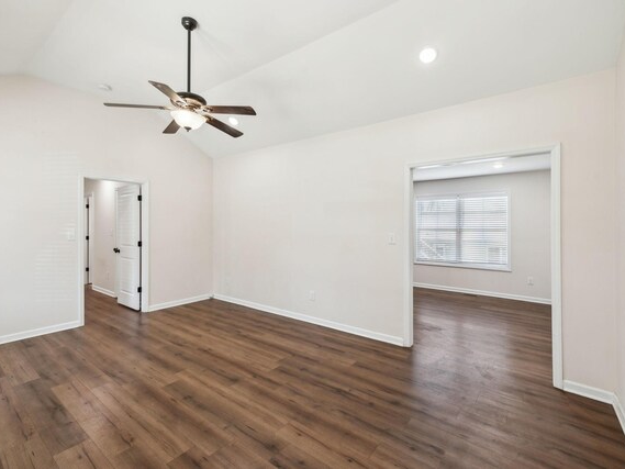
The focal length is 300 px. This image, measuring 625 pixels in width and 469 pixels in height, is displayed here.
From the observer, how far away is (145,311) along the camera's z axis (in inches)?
187

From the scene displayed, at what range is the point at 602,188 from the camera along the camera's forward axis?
2.44 meters

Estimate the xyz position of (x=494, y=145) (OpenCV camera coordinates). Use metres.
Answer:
(1.72, -0.84, 2.92)

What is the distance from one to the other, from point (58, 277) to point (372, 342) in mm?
4085

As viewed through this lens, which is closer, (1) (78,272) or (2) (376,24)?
(2) (376,24)

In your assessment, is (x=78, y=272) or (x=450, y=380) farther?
(x=78, y=272)

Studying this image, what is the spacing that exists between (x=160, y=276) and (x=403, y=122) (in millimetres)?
4291

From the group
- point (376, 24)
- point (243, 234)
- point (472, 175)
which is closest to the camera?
point (376, 24)

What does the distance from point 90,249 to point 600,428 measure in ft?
27.6

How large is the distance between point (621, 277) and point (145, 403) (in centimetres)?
366

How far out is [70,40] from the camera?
2.95 meters

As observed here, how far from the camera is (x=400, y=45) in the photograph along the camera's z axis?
8.70 ft

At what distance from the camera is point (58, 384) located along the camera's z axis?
8.48ft

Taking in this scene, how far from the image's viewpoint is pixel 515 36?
237cm

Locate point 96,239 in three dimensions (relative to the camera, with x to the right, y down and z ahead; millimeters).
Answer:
(-4725, 121, 6512)

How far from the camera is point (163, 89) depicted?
2.19 metres

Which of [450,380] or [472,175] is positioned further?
[472,175]

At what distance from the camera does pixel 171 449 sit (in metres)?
1.85

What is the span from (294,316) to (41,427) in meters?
2.94

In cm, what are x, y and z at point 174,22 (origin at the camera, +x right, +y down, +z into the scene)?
(-121, -185, 262)

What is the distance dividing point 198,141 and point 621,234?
5.43 metres

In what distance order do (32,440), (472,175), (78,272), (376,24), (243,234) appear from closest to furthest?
1. (32,440)
2. (376,24)
3. (78,272)
4. (243,234)
5. (472,175)

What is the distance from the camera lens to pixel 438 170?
5796 mm
